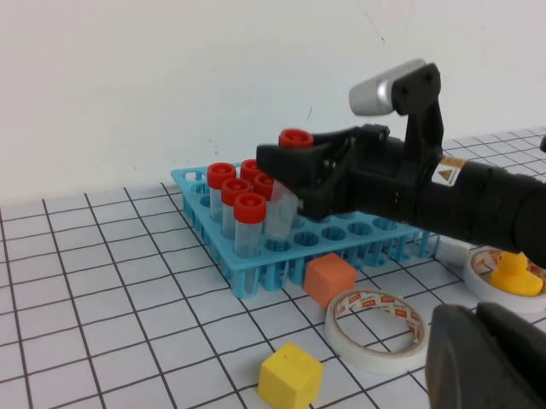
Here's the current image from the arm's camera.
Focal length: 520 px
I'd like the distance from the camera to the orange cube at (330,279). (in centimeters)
About 48.8 cm from the camera.

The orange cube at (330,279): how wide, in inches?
roughly 1.9 in

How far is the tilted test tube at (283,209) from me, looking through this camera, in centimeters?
46.9 cm or so.

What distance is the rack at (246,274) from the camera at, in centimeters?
The rack at (246,274) sits about 48.8 cm away.

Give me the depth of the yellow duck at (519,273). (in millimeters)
Its depth is about 530 mm.

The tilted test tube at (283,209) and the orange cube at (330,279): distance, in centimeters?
Just about 8.2 cm.

